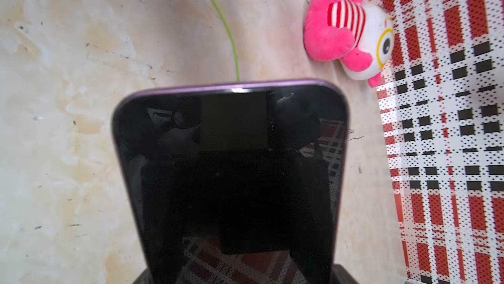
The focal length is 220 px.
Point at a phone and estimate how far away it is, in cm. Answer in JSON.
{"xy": [231, 154], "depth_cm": 7.5}
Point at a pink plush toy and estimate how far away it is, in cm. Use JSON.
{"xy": [349, 32], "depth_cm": 30.6}
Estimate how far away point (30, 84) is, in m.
0.169
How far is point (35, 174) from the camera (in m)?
0.167
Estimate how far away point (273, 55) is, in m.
0.327
